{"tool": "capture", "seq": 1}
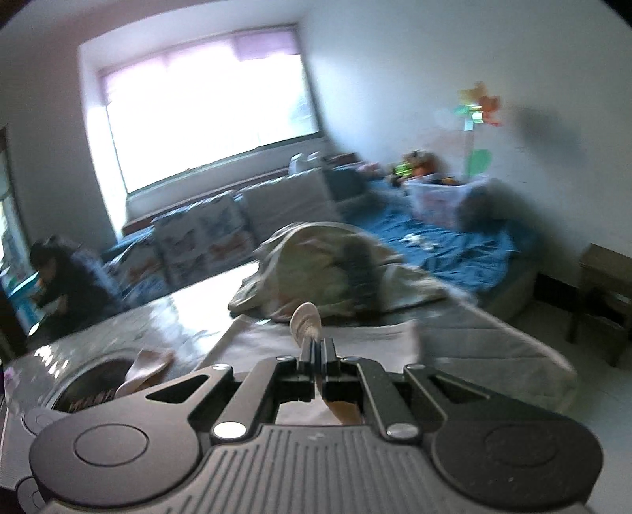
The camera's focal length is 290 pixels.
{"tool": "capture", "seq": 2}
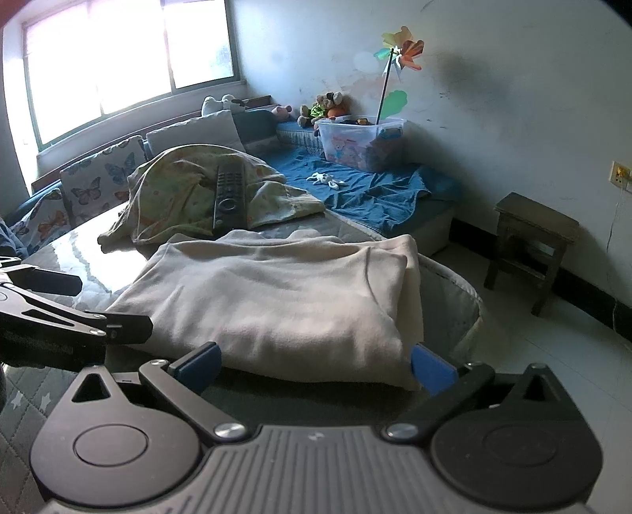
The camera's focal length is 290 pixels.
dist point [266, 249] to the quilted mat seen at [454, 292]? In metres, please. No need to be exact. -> 0.2 meters.
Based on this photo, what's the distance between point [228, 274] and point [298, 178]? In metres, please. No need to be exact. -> 1.3 meters.
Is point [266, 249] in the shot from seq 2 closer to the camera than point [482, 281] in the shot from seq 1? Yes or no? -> Yes.
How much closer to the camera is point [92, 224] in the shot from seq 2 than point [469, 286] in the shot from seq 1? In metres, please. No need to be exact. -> 0.4 meters.
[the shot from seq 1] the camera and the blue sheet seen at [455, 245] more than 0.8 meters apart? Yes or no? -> Yes.
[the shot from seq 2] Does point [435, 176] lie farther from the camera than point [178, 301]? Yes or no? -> Yes.
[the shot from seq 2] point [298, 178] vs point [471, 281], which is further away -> Point [298, 178].
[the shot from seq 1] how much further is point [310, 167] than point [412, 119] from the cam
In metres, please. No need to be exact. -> 0.4 meters.
